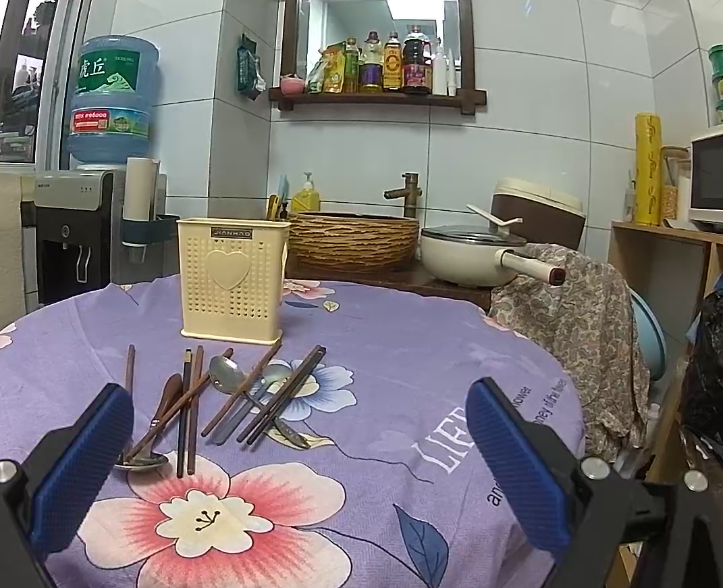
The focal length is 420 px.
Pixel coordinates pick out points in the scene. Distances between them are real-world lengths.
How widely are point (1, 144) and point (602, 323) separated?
5.829 feet

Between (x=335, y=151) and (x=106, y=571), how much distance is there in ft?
4.736

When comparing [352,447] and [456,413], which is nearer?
[352,447]

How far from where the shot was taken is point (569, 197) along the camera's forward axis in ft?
3.762

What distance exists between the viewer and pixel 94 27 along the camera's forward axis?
100.3 centimetres

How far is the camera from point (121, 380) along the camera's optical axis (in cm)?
36.5

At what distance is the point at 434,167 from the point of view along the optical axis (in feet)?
4.530

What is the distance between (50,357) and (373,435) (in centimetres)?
37.2

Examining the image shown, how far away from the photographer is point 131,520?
0.193 meters

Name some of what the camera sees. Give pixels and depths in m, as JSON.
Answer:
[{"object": "purple floral cloth", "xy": [370, 484], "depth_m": 0.262}, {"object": "pot", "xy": [471, 251], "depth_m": 0.947}, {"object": "cream perforated utensil holder", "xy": [233, 276], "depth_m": 0.504}, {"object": "basin", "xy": [353, 240], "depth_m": 1.045}]

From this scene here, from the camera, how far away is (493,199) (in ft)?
4.111

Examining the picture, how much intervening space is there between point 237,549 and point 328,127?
143.9cm

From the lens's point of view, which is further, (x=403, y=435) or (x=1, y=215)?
(x=1, y=215)

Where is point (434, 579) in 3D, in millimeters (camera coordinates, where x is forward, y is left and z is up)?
(190, -47, -159)

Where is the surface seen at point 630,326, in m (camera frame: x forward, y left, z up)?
(0.906, -0.703, -0.095)

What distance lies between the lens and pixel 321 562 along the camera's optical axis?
19.2cm

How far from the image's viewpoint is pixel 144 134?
1043 mm

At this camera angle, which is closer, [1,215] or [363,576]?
[363,576]
